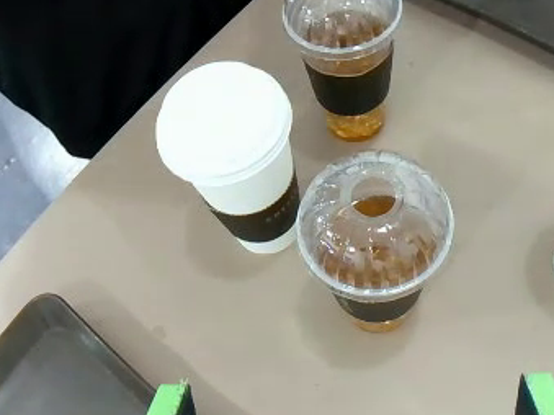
For a 10cm opening, is the white cup at (x=223, y=123) narrow enough? Return JSON.
Answer: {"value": true}
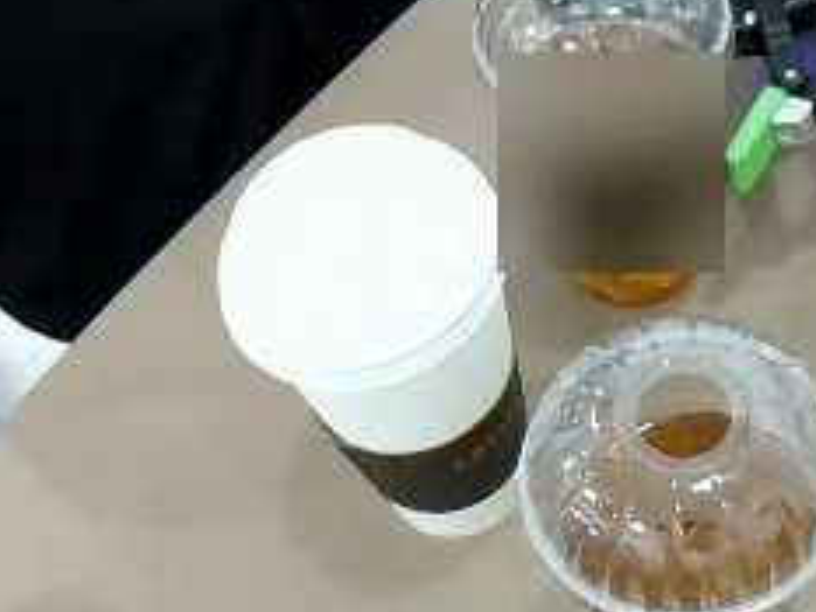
For a 4cm opening, is the white paper cup at (x=362, y=292) narrow enough? Return JSON.
Answer: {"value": false}
